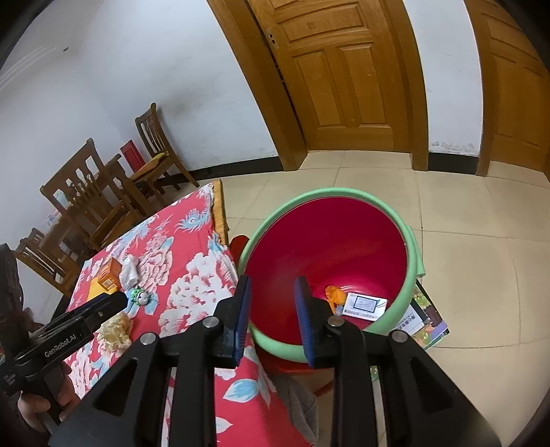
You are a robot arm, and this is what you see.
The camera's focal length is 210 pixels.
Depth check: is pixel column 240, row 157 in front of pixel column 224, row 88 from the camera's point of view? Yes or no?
no

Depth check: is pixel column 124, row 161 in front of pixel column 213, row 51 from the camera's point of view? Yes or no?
no

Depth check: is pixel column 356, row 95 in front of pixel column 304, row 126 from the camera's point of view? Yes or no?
yes

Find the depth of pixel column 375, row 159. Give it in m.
approximately 1.22 m

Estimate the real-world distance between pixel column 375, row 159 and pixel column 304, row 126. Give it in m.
approximately 0.57 m

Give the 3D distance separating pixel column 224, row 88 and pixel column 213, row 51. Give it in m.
approximately 0.29 m

